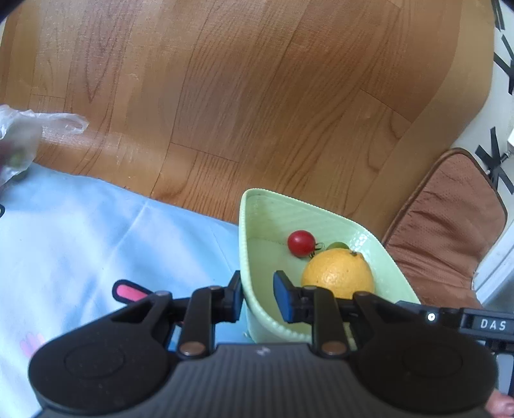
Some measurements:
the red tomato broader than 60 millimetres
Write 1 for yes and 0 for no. 0
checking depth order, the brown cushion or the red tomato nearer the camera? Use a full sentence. In the comparison between the brown cushion and the red tomato, the closer to the camera is the red tomato.
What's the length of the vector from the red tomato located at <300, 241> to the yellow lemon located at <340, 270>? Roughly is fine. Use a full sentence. Measured in 3D, the distance from the red tomato located at <300, 241> to the yellow lemon located at <340, 270> is 70 millimetres.
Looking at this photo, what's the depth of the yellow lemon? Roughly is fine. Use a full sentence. Relative to the camera, the yellow lemon sits at a depth of 176 millimetres.
